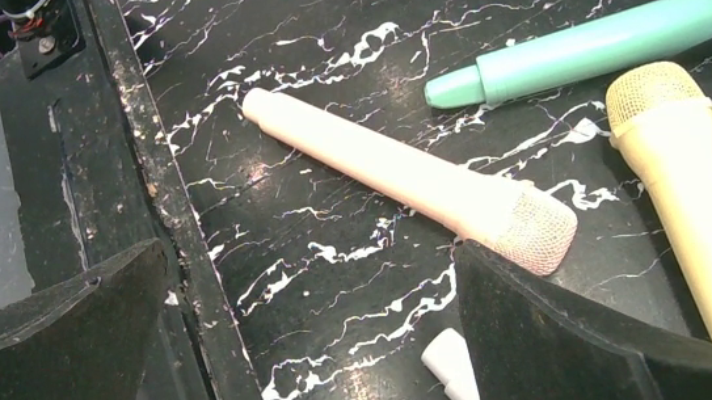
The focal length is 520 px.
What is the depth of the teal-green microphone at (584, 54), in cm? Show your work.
True size ~ 3.1 cm
Edges: (575, 27), (592, 77)
Size in the image = sqrt((592 - 575)**2 + (77 - 27)**2) = 53 px
Depth = focal length * true size / size in the image = 520 * 3.1 / 53 = 30.4 cm
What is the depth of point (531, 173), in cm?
31.5
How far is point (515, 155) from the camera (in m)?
0.322
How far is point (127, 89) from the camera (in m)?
0.464
